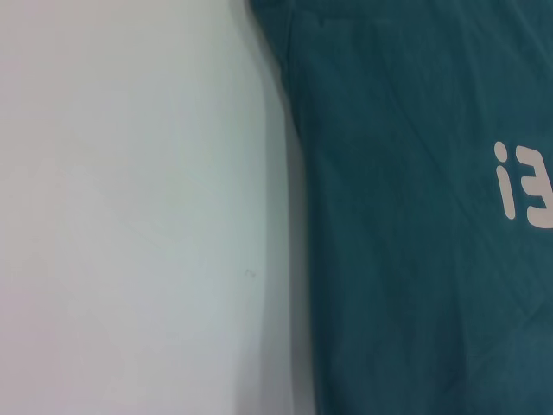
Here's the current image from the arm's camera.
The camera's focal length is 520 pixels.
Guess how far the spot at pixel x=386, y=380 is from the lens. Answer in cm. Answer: 23.2 cm
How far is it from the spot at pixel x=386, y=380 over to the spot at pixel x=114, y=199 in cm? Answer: 13.9 cm
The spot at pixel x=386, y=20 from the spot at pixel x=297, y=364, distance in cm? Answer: 21.3 cm
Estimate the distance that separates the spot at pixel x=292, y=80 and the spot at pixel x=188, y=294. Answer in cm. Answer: 12.3 cm
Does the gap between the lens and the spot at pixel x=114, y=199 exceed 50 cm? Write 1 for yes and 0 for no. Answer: 0
